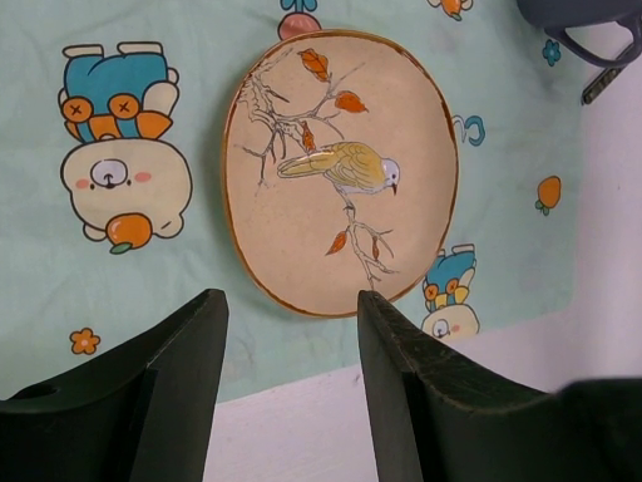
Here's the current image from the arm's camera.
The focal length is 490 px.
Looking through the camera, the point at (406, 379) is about 80 millimetres away.
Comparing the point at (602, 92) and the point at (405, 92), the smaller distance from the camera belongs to the point at (405, 92).
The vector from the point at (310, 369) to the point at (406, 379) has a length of 299 millimetres.
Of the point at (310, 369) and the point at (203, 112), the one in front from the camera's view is the point at (203, 112).
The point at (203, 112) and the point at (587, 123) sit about 415 millimetres from each other.
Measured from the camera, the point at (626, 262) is 592 millimetres away.
